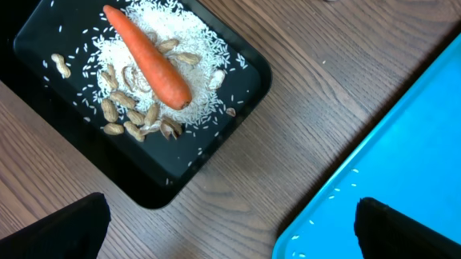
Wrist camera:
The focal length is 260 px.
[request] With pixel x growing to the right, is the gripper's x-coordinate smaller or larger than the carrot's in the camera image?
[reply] larger
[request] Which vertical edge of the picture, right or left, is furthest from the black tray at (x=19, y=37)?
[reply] right
